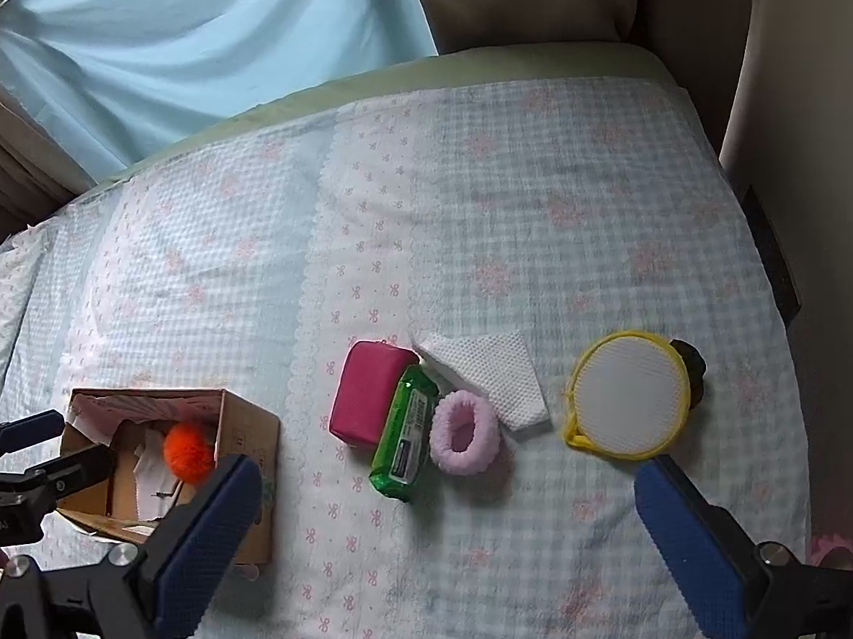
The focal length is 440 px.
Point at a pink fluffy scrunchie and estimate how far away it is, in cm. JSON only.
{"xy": [462, 437], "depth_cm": 37.4}
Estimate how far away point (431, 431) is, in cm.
37.4
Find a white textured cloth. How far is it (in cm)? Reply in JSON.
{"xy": [490, 365], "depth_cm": 41.5}
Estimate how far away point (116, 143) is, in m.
1.03
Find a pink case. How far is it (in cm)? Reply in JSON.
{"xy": [374, 365], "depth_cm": 42.1}
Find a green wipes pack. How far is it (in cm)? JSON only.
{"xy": [402, 453], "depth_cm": 35.8}
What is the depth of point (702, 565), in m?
0.07
